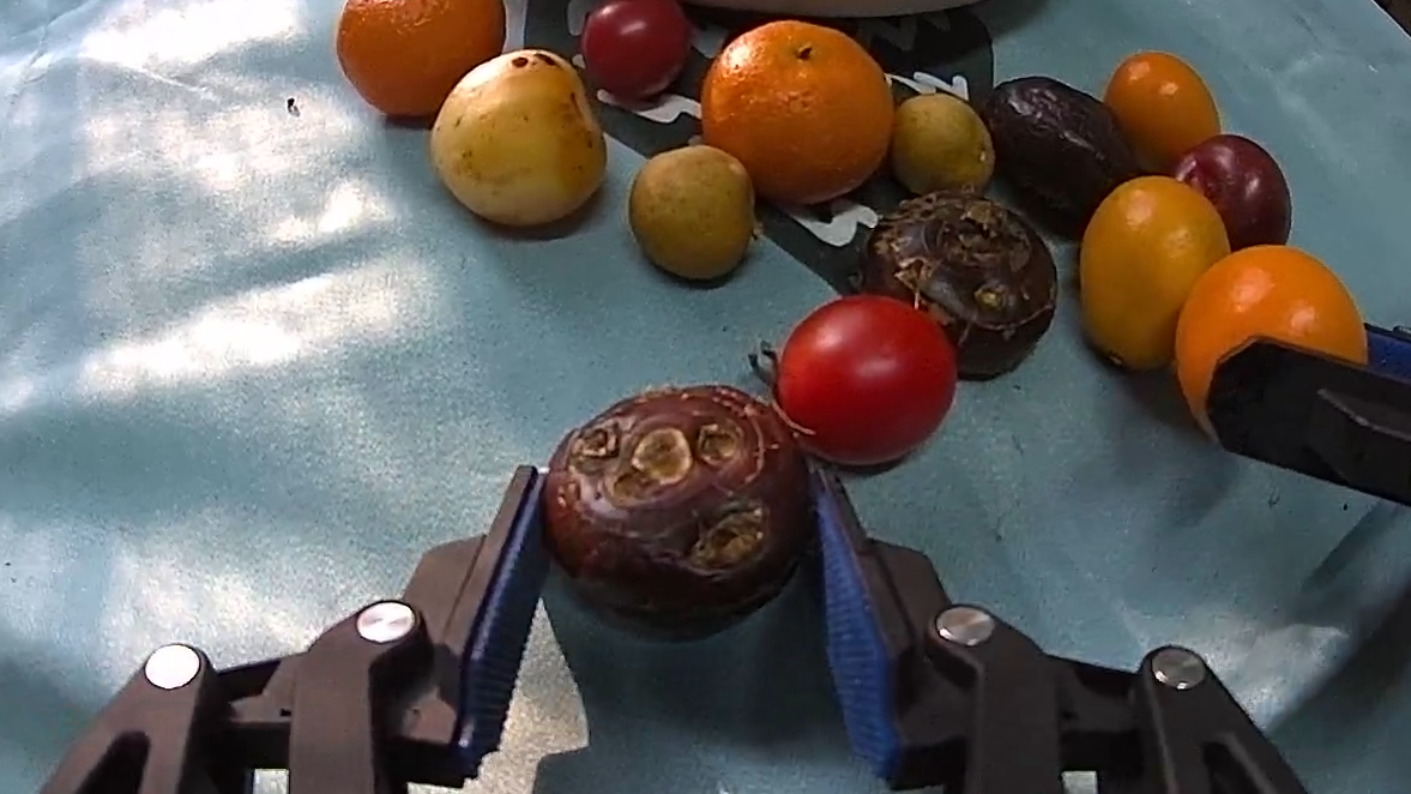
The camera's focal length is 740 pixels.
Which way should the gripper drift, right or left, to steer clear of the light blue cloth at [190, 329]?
Right
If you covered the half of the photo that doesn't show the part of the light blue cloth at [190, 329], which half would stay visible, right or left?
Left
